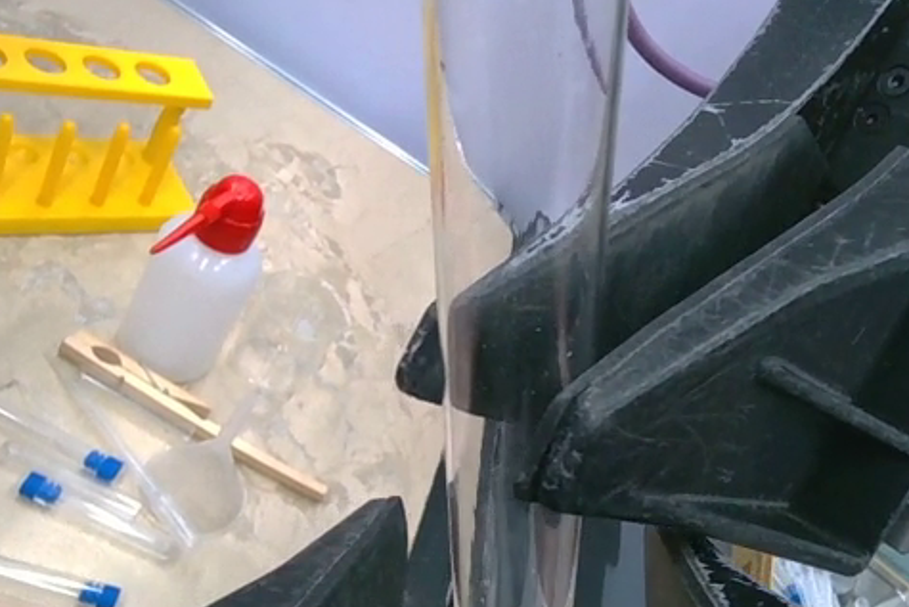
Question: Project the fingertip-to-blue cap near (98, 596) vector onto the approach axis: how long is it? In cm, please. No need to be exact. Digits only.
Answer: 12

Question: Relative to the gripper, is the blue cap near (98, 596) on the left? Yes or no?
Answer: Yes

